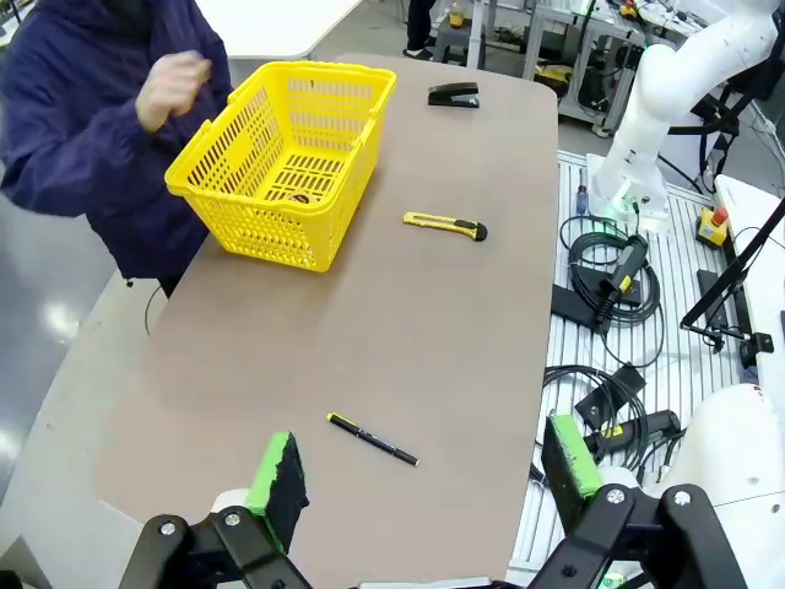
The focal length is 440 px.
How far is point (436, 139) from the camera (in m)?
0.884
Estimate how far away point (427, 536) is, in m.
0.492
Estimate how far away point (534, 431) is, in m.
0.563
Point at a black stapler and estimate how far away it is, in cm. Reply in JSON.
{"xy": [448, 95], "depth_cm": 93.4}
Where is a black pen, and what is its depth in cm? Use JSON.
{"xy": [334, 417], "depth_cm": 56.7}
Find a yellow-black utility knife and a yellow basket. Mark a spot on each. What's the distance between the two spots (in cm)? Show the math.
Yellow-black utility knife: pixel (472, 230), depth ≈ 73.9 cm
Yellow basket: pixel (274, 174), depth ≈ 81.2 cm
Difference across the image ≈ 38.3 cm
Depth difference = 81.2 − 73.9 = 7.3 cm
Straight-line distance = √(difference across the image² + depth difference²) = √(38.3² + 7.3²) = 39.0 cm
